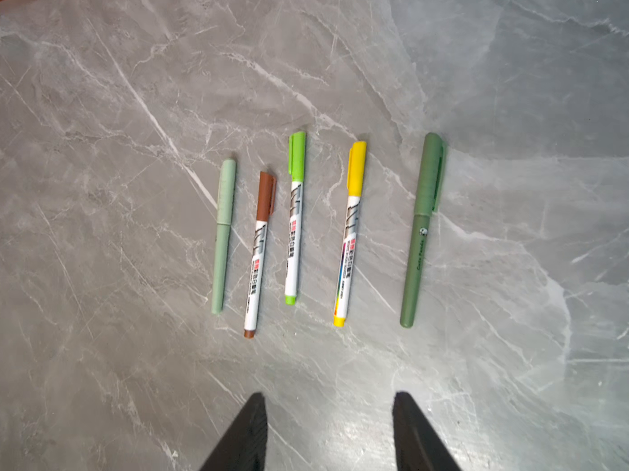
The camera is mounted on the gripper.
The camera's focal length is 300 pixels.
(1) What is the fingertip distance to the yellow pen at (349, 235)?
Solution: 16.2 cm
